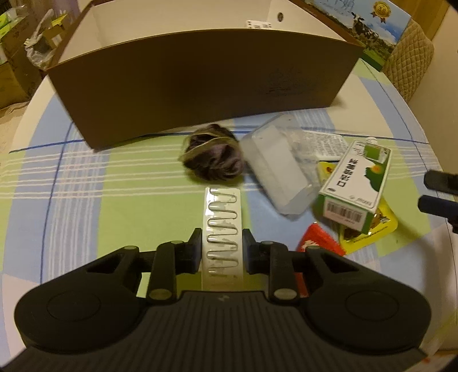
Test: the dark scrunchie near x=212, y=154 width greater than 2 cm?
yes
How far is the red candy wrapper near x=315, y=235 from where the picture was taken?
18.2 cm
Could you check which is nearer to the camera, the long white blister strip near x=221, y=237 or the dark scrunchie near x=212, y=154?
the long white blister strip
